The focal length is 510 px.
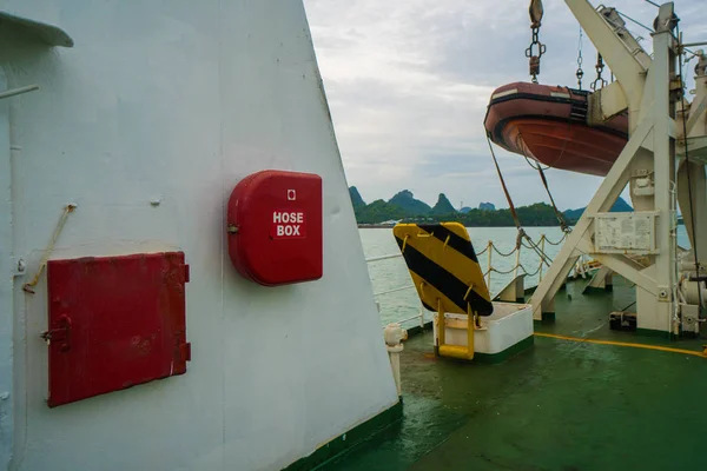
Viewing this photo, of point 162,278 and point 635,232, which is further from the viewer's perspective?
point 635,232

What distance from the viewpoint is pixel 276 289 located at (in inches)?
91.8

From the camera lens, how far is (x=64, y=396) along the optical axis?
1517 mm

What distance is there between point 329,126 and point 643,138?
4366 mm

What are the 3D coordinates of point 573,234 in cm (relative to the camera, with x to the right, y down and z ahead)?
(257, -1, 600)

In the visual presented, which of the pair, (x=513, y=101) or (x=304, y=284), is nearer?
(x=304, y=284)

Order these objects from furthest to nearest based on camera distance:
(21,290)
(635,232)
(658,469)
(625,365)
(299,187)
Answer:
(635,232) → (625,365) → (658,469) → (299,187) → (21,290)

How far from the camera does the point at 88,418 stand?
5.35 ft

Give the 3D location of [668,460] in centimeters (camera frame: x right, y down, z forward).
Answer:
(163, 117, 265)

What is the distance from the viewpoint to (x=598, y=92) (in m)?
6.55

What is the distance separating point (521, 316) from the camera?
16.2ft

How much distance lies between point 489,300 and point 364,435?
2004 millimetres

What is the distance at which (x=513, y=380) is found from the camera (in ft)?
13.1

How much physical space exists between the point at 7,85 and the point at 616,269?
584cm

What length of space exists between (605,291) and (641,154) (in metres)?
3.42

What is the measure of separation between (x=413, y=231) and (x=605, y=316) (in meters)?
3.63

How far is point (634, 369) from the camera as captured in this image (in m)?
4.28

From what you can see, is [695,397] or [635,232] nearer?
[695,397]

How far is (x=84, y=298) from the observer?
1.55 meters

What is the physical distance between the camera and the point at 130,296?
1.67 m

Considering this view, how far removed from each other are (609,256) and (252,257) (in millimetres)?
4983

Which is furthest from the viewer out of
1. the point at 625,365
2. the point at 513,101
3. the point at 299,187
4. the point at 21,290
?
the point at 513,101

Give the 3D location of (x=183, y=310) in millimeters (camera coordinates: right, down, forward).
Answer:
(-611, 268, 1838)
